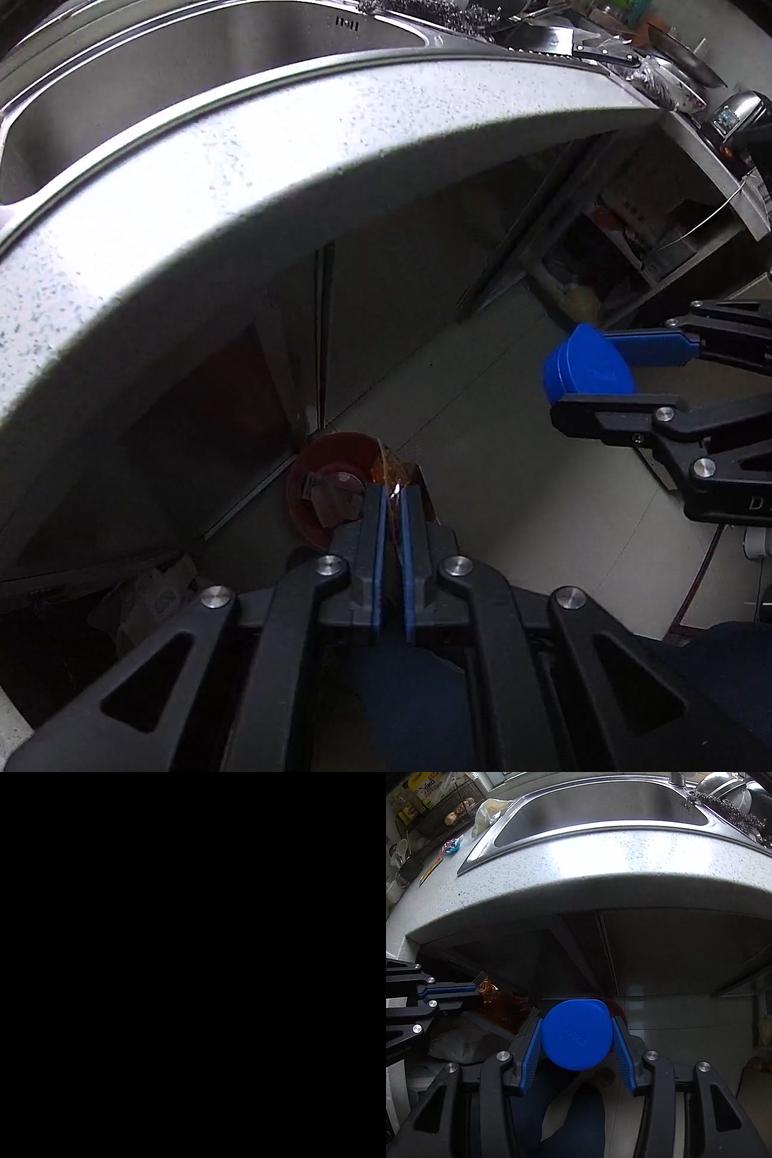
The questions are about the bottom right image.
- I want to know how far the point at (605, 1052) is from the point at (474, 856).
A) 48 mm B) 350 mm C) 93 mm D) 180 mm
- B) 350 mm
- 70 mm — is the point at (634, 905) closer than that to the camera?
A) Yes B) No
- B) No
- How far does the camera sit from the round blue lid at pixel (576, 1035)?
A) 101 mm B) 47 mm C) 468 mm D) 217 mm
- A) 101 mm
